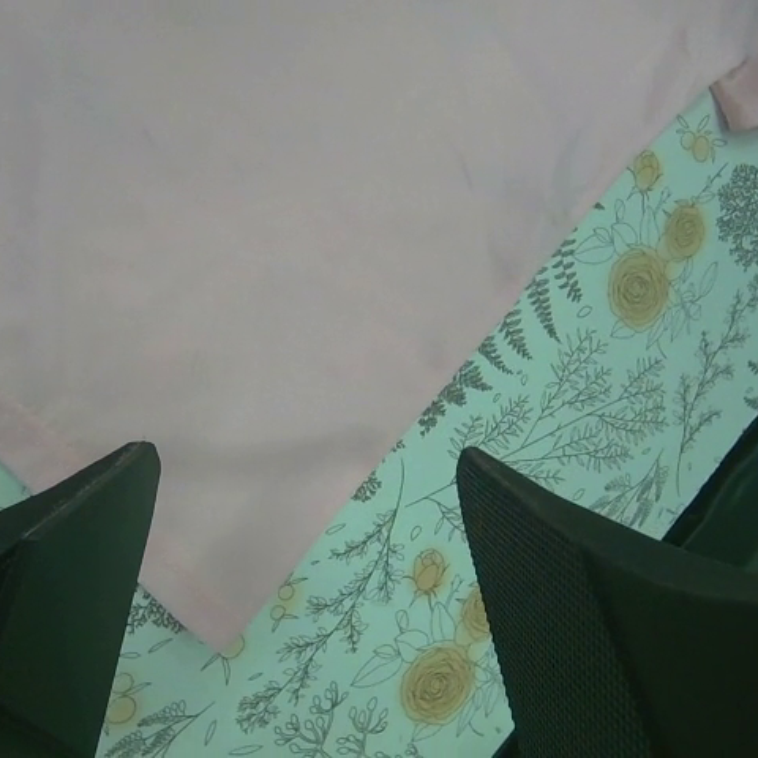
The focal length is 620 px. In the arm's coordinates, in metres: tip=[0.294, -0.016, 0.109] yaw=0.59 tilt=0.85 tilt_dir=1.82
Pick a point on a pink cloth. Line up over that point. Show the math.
Pink cloth: pixel (217, 229)
Spot straight below the gripper: (216, 410)
Gap right in the image ~ 0.002 m
Gap up in the image ~ 0.069 m
Image right, in the arm's axes = (cos(yaw), sin(yaw)) = (cos(0.59), sin(0.59)) = (0.831, 0.556)
Image up, in the arm's axes = (-sin(yaw), cos(yaw)) = (-0.556, 0.831)
Move = gap right * image right + gap up * image up = 0.002 * (0.831, 0.556) + 0.069 * (-0.556, 0.831) = (-0.037, 0.058) m
New position = tip + move = (0.294, -0.016) + (-0.037, 0.058) = (0.257, 0.042) m
Distance to move = sqrt((-0.037)**2 + 0.058**2) = 0.069 m
Lined up already (within 0.02 m)? 0.069 >= 0.02, so no
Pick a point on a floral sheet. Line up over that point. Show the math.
Floral sheet: pixel (645, 346)
Spot straight below the gripper: (216, 410)
Gap right in the image ~ 0.219 m
Gap up in the image ~ 0.023 m
Image right, in the arm's axes = (cos(yaw), sin(yaw)) = (cos(0.59), sin(0.59)) = (0.831, 0.556)
Image up, in the arm's axes = (-sin(yaw), cos(yaw)) = (-0.556, 0.831)
Move = gap right * image right + gap up * image up = 0.219 * (0.831, 0.556) + 0.023 * (-0.556, 0.831) = (0.169, 0.141) m
New position = tip + move = (0.294, -0.016) + (0.169, 0.141) = (0.463, 0.125) m
Distance to move = sqrt(0.169**2 + 0.141**2) = 0.220 m
Lined up already (within 0.02 m)? 0.220 >= 0.02, so no
